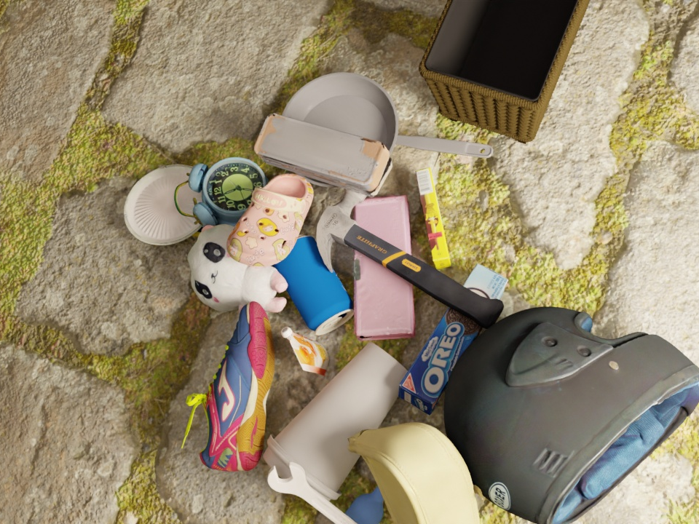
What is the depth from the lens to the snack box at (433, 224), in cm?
103.6
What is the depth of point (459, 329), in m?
0.93
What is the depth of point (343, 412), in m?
0.90
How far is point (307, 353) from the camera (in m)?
0.97
